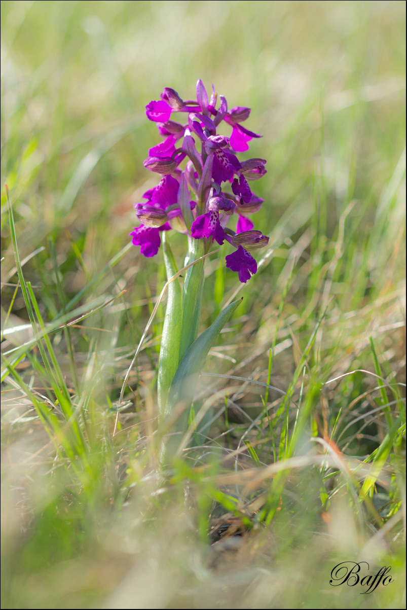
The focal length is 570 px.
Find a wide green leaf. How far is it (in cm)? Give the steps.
Pixel: (190, 378)
Edges: (166, 457), (233, 301)
Apparent size = √((233 - 166)² + (457 - 301)²) = 170 px
Real size ≈ 5.4 cm
Distance = focal length · real size / apparent size = 570 · 5.4 / 170 = 18.1 cm
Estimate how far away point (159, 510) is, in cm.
16.3
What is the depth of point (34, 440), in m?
0.201
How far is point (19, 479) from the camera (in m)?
0.177
